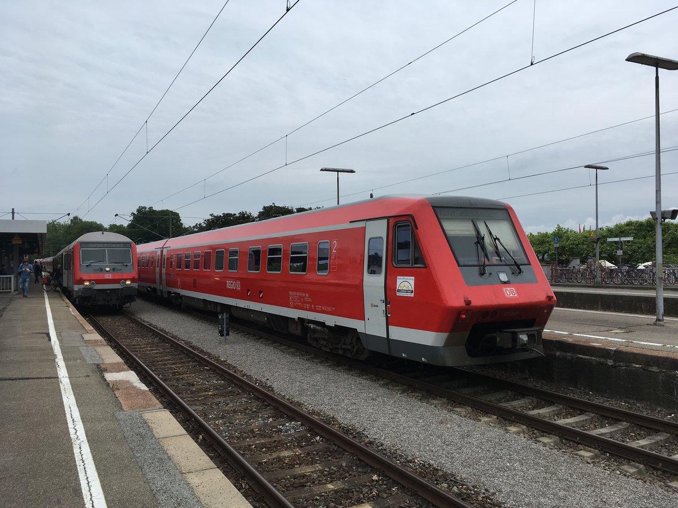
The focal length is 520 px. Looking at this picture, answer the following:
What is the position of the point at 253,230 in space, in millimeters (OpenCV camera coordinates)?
(-2233, -612, 13539)

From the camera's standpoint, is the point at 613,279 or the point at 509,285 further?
the point at 613,279

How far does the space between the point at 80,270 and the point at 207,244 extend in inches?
191

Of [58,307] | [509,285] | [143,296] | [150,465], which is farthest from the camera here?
[143,296]

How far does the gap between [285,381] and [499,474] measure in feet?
14.4

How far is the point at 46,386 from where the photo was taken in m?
7.28

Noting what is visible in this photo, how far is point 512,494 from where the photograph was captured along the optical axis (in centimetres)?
445

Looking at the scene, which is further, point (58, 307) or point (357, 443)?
point (58, 307)

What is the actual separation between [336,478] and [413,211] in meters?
3.99

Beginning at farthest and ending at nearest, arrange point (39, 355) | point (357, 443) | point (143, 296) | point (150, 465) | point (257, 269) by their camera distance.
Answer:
point (143, 296) → point (257, 269) → point (39, 355) → point (357, 443) → point (150, 465)

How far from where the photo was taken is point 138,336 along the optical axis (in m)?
14.2

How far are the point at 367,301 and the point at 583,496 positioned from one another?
174 inches

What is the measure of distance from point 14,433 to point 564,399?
665 centimetres

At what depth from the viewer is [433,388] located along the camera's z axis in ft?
25.2

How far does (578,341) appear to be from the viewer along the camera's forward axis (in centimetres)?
859

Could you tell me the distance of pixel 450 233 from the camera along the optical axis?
755cm

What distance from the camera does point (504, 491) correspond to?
4.50m

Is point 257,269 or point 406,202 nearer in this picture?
point 406,202

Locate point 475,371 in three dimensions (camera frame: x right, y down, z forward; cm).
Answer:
(240, 207, 912)

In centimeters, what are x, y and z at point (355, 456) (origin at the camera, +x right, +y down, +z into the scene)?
(17, 209, 534)

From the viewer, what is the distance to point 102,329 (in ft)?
50.8

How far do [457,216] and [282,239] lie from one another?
4872 millimetres

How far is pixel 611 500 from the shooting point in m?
4.37
